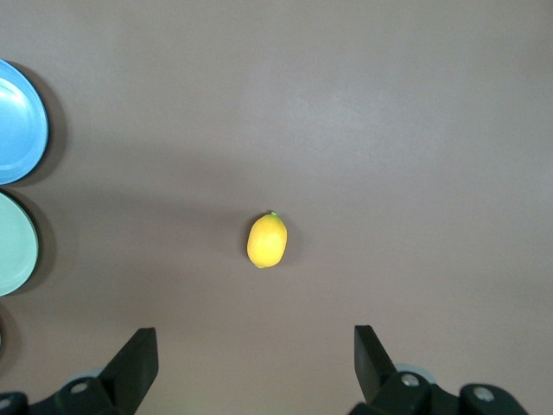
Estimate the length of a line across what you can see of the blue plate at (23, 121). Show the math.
Actual span ≈ 15.0 cm
Edges: (24, 76), (24, 175)
Span in the image = 175 - 76 = 99 px
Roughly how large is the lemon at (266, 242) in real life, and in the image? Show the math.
Actual span ≈ 8.2 cm
Edges: (266, 214), (266, 266)
Span in the image = 266 - 214 = 52 px
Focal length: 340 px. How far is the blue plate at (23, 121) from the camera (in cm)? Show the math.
Distance = focal length × actual span / span in the image = 340 × 15.0 / 99 = 51.5 cm
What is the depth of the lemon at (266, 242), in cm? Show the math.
Distance = focal length × actual span / span in the image = 340 × 8.2 / 52 = 53.6 cm
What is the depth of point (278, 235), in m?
0.522
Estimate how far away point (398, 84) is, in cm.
52.5
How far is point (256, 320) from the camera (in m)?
0.605
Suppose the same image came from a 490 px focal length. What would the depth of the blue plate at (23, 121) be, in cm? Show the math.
Distance = focal length × actual span / span in the image = 490 × 15.0 / 99 = 74.2 cm
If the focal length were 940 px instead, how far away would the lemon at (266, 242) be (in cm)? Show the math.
Distance = focal length × actual span / span in the image = 940 × 8.2 / 52 = 148.2 cm
